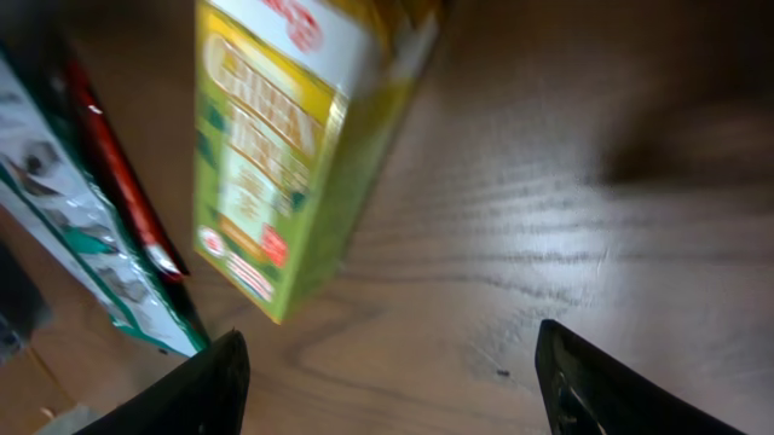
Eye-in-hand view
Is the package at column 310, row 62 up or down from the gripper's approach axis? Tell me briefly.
You'd move up.
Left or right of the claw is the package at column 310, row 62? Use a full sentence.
The package at column 310, row 62 lies to the gripper's left.
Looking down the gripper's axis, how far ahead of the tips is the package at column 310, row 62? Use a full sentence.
Moving straight along its axis, the tool tip reaches the level of the package at column 310, row 62 after 1.1 in.
